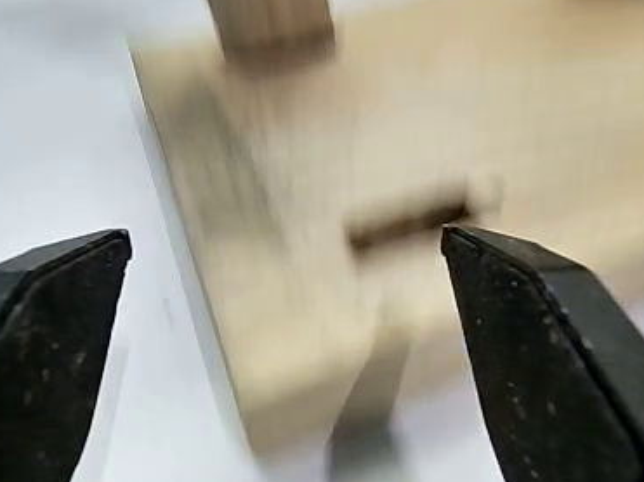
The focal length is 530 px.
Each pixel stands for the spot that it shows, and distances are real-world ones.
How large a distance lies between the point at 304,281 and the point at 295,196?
0.03 meters

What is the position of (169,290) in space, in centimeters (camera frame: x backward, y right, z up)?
(-14.7, -4.4, -1.4)

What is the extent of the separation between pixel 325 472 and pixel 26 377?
72 millimetres

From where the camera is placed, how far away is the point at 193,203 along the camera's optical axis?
0.473 ft

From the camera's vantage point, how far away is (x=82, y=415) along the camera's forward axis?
8.1 centimetres

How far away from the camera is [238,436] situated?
0.398 feet

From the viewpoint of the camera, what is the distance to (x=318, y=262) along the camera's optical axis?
0.412ft

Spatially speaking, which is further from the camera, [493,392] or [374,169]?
[374,169]

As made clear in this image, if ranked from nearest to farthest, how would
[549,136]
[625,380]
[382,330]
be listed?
[625,380]
[382,330]
[549,136]

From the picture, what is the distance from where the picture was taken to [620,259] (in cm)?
13.0

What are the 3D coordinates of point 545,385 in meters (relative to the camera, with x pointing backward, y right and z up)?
(-0.070, 0.027, -0.018)

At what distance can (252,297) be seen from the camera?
119 millimetres

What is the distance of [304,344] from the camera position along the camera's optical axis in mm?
113

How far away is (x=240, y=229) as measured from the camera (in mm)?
133

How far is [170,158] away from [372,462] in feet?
0.34

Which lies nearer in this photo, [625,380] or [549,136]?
[625,380]

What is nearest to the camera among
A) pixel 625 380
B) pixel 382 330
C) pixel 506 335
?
pixel 625 380

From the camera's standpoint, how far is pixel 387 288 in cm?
12.1

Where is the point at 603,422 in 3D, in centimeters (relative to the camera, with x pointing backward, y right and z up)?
(-6.0, 2.9, -1.9)

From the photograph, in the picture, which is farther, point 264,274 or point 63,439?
point 264,274

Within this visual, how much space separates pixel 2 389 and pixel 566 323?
6.7cm

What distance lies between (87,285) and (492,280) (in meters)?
0.06

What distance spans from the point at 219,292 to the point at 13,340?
0.06m
